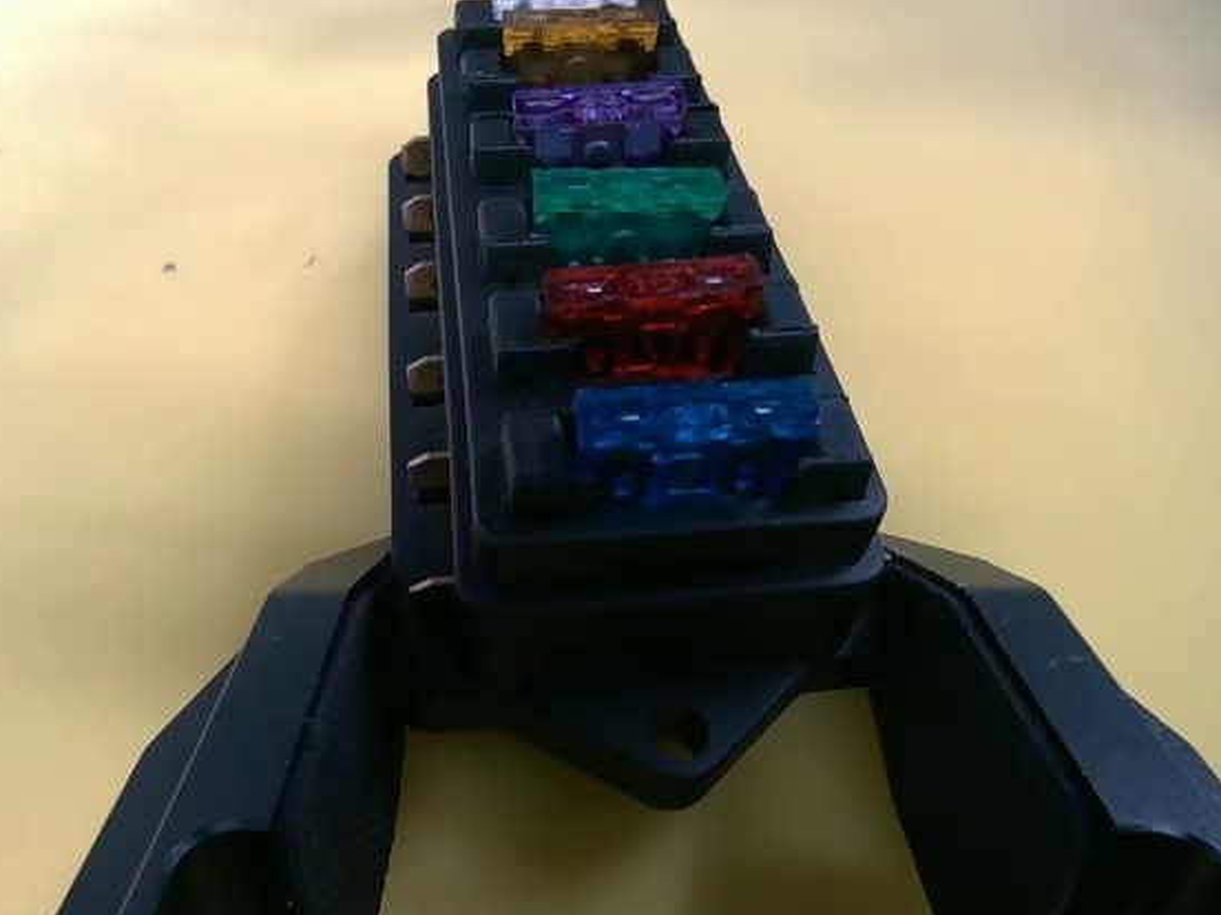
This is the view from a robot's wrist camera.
1. How wide is the blue fuse at (662, 445), for grasping purposes? Answer in a sentence.
I'd put it at 10 mm.
2. How long is it, the blue fuse at (662, 445)? Answer in a sentence.
It's about 20 mm long.
3. Where along the depth axis is the blue fuse at (662, 445), counting from the camera? Tell me briefly.
Approximately 72 mm.
